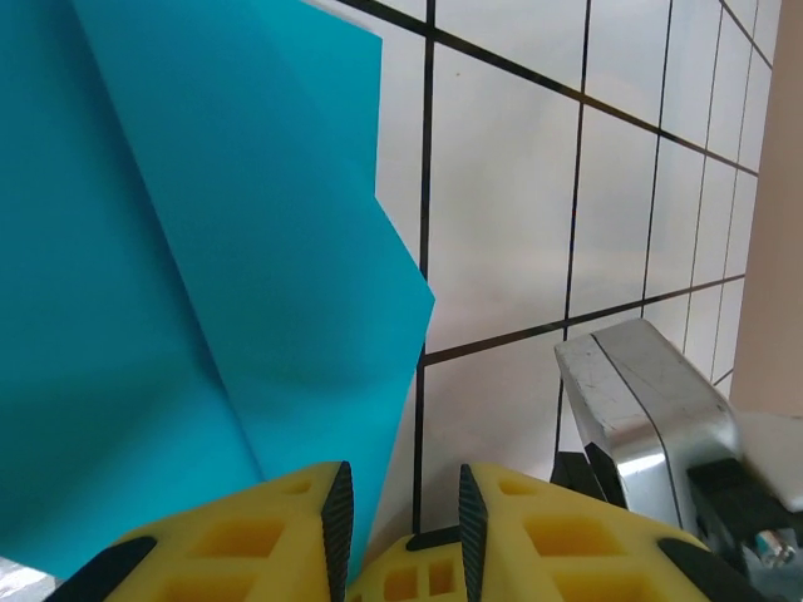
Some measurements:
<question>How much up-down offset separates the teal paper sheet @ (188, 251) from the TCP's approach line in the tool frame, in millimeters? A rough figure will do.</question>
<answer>up by 37 mm</answer>
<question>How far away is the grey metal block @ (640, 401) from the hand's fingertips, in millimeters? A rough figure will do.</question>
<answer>48 mm</answer>
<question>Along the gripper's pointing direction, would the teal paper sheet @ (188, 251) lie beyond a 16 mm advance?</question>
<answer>yep</answer>
